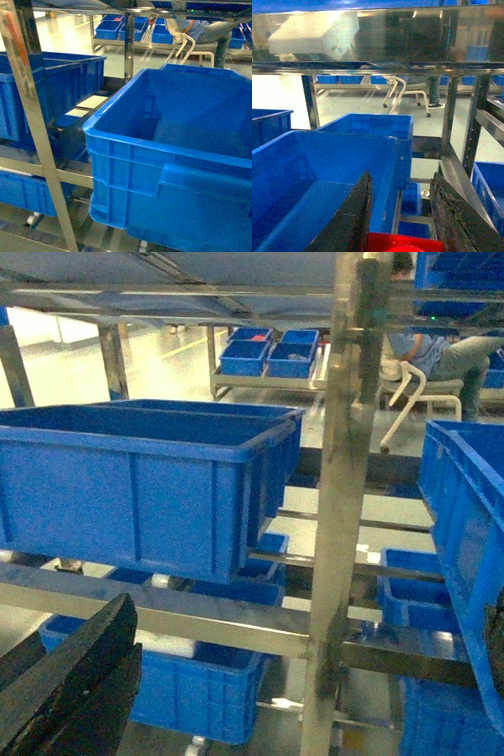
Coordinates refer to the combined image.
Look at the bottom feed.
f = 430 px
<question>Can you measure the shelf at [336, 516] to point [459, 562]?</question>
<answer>approx. 23.8 centimetres</answer>
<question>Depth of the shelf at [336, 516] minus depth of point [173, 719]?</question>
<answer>approx. -40.8 centimetres</answer>
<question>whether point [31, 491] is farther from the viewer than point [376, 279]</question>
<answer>yes</answer>
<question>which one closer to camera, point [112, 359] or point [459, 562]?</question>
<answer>point [459, 562]</answer>
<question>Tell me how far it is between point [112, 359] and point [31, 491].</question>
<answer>approx. 69.4 centimetres</answer>
